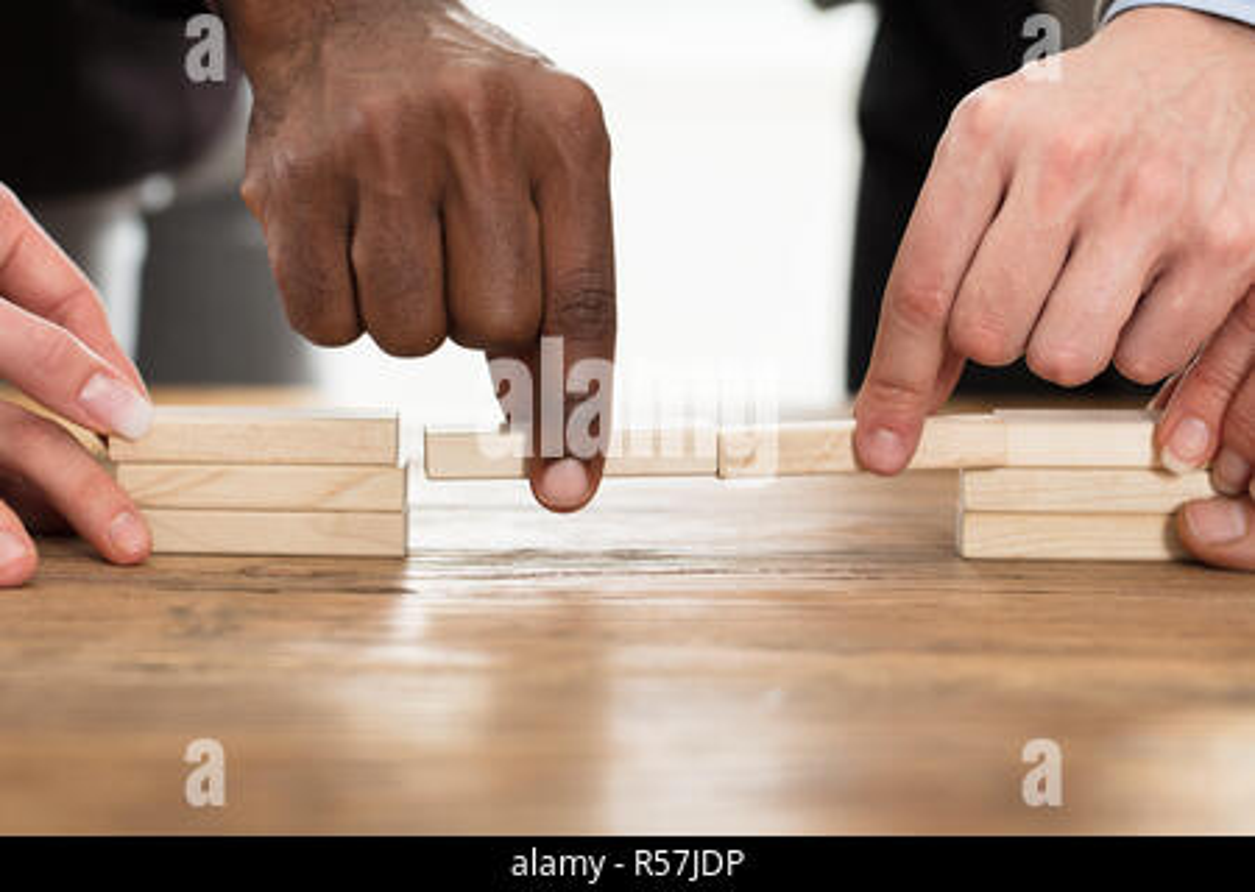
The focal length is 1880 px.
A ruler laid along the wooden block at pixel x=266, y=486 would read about 72 millimetres.
